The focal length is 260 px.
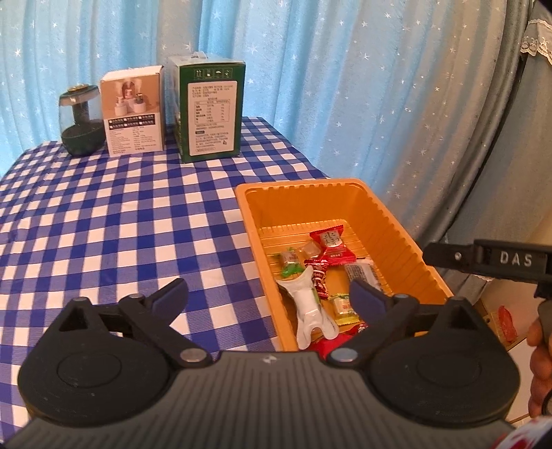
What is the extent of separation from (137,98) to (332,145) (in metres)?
0.672

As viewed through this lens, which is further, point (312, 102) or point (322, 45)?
point (312, 102)

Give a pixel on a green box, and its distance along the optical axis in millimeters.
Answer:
[210, 111], 449 millimeters

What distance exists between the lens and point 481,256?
12.3cm

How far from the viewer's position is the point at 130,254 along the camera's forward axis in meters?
0.315

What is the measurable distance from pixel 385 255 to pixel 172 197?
0.348 meters

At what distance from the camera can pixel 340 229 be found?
0.370m

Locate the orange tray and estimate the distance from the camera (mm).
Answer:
(393, 223), 333 mm

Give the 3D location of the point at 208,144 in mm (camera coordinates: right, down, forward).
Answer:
(-121, -148, 493)

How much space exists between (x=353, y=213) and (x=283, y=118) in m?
0.557

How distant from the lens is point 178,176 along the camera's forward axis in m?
0.458

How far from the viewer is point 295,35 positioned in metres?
0.656

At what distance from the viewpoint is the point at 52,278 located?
254 millimetres

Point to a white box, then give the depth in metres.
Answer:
(133,111), 0.455 metres

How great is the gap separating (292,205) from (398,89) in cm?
72.1

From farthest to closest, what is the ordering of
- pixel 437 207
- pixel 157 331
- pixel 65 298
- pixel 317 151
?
pixel 437 207, pixel 317 151, pixel 65 298, pixel 157 331

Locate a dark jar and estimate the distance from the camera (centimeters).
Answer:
(81, 121), 45.8 centimeters

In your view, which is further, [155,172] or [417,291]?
[155,172]

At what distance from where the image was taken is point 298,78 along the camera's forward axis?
754mm

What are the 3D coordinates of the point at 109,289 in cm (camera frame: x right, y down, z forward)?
(-19.8, 8.8, 26.8)

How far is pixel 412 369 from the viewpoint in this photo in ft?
0.158
